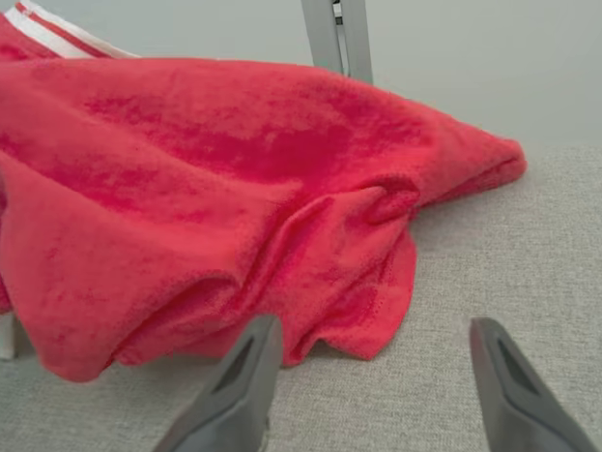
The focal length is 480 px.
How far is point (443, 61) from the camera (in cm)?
60.0
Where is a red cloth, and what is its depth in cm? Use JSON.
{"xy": [150, 198], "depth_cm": 17.8}
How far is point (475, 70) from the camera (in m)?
0.598
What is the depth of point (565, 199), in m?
0.276
